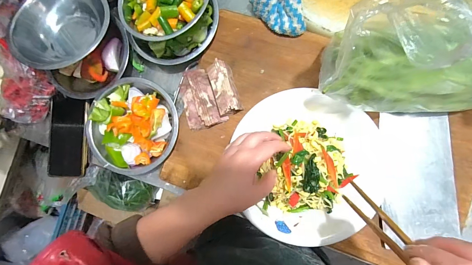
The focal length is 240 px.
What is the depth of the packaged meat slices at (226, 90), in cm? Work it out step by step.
Opposite edges: (215, 58), (231, 113)
Real size ≈ 9.8 cm
Size in pixels = √((231 − 215)² + (113 − 58)²) = 57 px
Depth = focal length × real size ÷ size in pixels = 240 × 9.8 ÷ 57 = 41.3 cm
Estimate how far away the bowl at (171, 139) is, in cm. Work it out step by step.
Opposite edges: (131, 76), (131, 175)
Real size ≈ 17.5 cm
Size in pixels = 175 − 76 = 99 px
Depth = focal length × real size ÷ size in pixels = 240 × 17.5 ÷ 99 = 42.4 cm
